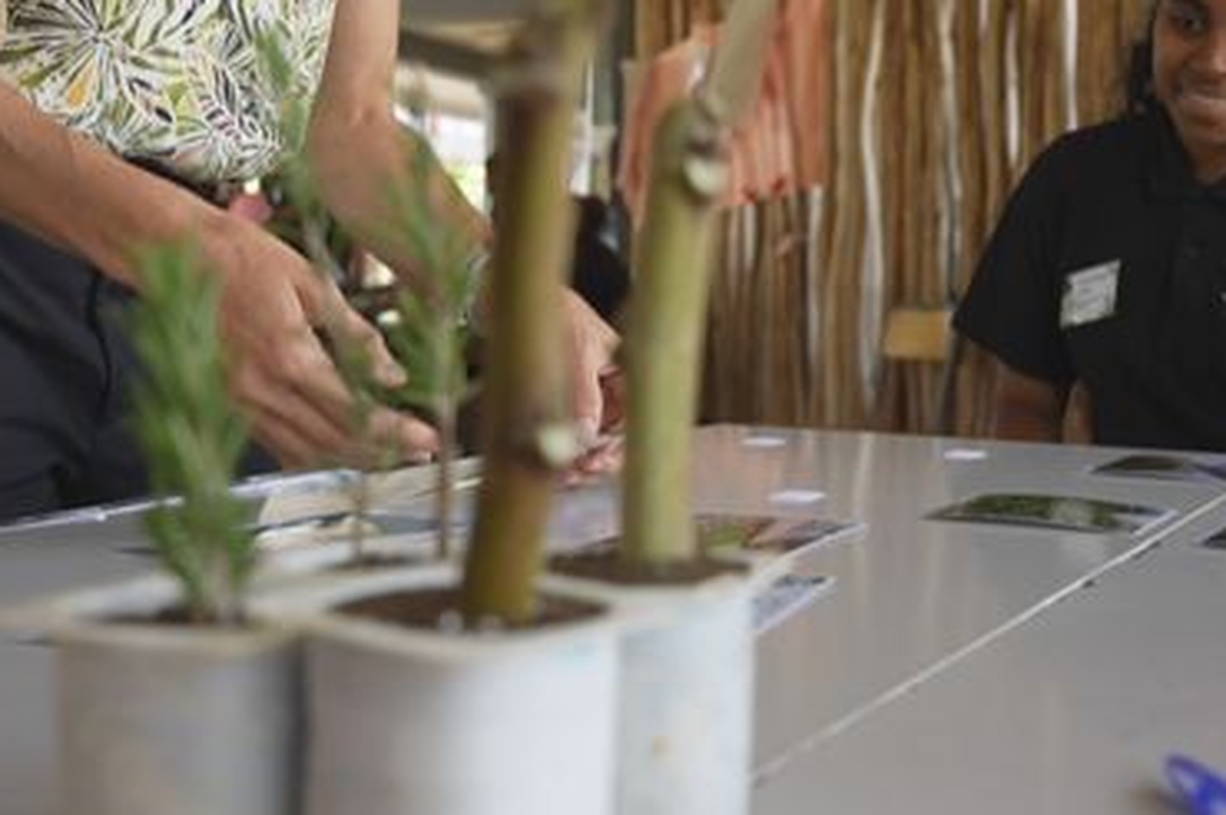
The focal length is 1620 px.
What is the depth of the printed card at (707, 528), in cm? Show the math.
Endpoints: (563, 548), (852, 523)
Physical size ~ 21.1 cm
Size in pixels = sqrt((852 - 563)**2 + (548 - 523)**2) = 290 px
Distance from the camera = focal length * physical size / size in pixels = 1620 * 21.1 / 290 = 117.9 cm
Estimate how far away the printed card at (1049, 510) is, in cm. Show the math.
Endpoints: (948, 504), (1163, 521)
Physical size ~ 17.1 cm
Size in pixels = sqrt((1163 - 948)**2 + (521 - 504)**2) = 216 px
Distance from the camera = focal length * physical size / size in pixels = 1620 * 17.1 / 216 = 128.3 cm
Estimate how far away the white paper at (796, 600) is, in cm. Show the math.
Endpoints: (756, 631), (835, 579)
Physical size ~ 5.4 cm
Size in pixels = sqrt((835 - 756)**2 + (631 - 579)**2) = 95 px
Distance from the camera = focal length * physical size / size in pixels = 1620 * 5.4 / 95 = 92.1 cm
